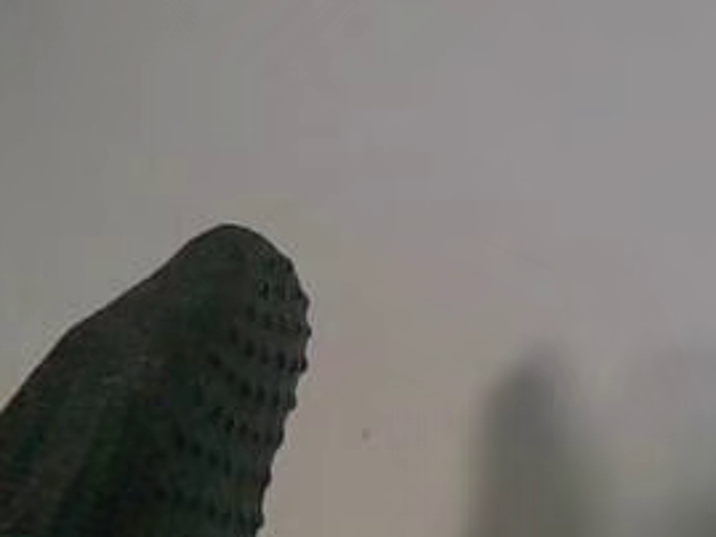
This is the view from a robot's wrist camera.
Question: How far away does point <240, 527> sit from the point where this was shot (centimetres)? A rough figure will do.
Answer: 9

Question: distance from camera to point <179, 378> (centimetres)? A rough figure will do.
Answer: 8

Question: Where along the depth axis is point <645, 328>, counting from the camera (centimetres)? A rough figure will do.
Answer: 16

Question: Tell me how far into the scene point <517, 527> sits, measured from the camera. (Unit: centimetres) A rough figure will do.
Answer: 15

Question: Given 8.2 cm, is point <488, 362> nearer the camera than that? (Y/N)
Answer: N

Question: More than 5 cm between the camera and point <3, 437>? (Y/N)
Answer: Y

